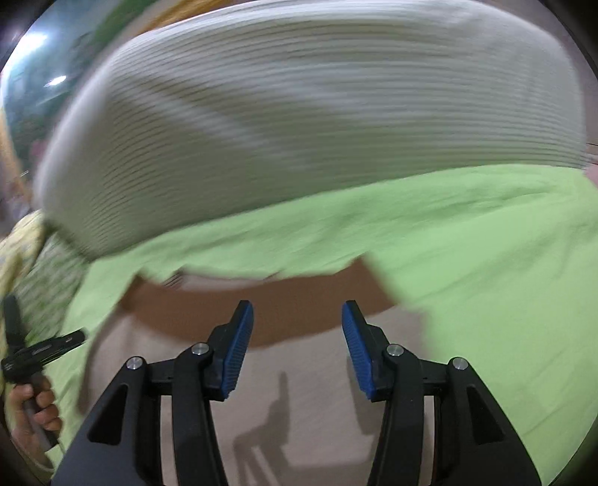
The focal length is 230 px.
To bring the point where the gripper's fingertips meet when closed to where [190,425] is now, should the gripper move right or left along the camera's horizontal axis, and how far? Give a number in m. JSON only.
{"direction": "left", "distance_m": 0.029}

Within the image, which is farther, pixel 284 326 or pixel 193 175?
pixel 193 175

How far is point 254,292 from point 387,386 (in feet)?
0.714

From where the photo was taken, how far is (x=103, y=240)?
1.306ft

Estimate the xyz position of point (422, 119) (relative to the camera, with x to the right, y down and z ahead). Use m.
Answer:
(0.150, -0.147, 0.211)

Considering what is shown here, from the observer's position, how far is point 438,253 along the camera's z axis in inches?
8.33

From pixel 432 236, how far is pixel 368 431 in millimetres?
208

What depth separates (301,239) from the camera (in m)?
0.280

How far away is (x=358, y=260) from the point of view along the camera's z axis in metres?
0.247

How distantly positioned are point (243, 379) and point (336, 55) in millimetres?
351

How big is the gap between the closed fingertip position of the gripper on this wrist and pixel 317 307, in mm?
104

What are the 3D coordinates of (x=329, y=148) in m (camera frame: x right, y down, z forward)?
(0.039, -0.111, 0.247)

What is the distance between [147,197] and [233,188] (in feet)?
0.520

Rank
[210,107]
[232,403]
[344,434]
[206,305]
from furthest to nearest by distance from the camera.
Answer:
1. [206,305]
2. [210,107]
3. [232,403]
4. [344,434]

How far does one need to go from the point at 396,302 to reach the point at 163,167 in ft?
1.097

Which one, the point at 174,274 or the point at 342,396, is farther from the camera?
the point at 174,274

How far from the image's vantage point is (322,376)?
0.175 meters

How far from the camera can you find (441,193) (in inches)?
9.51

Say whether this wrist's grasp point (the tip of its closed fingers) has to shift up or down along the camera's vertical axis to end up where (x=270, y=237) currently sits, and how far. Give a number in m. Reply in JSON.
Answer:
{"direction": "up", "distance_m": 0.045}

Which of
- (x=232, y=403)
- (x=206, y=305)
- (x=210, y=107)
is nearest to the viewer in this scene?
(x=232, y=403)

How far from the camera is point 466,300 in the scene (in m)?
0.167

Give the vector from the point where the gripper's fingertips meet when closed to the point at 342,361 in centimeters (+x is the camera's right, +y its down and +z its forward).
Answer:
(4.0, 6.5, 4.9)

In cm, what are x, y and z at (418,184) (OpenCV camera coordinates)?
(15.7, -7.7, 25.6)

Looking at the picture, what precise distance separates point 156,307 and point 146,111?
282 mm

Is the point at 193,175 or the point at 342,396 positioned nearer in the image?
the point at 342,396

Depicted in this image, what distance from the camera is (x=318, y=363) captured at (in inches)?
7.25

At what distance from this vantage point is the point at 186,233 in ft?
1.125
